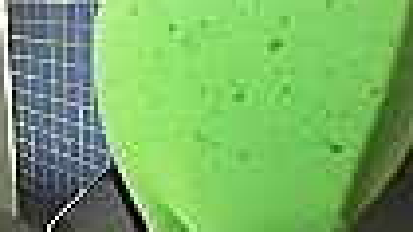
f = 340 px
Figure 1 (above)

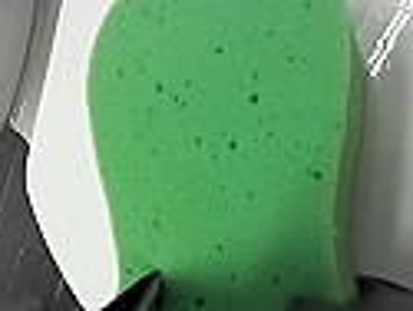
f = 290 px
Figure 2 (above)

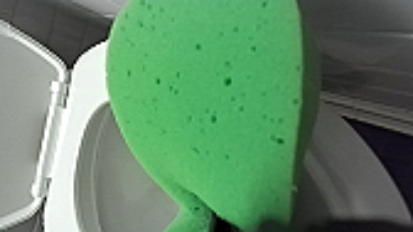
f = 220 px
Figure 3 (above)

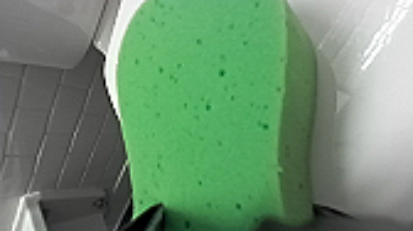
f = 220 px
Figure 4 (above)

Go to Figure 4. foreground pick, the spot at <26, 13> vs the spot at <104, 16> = spot at <26, 13>
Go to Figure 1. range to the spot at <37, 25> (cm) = 93.5
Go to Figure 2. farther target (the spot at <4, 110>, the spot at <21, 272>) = spot at <21, 272>
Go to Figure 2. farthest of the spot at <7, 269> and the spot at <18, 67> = spot at <7, 269>
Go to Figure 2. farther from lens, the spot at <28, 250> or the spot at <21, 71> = spot at <28, 250>
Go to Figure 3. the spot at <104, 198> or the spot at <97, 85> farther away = spot at <104, 198>
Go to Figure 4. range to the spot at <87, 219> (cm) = 86.9
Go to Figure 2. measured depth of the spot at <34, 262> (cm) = 81.4
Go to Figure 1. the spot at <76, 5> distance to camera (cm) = 84.5
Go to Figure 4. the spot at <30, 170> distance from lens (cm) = 66.1
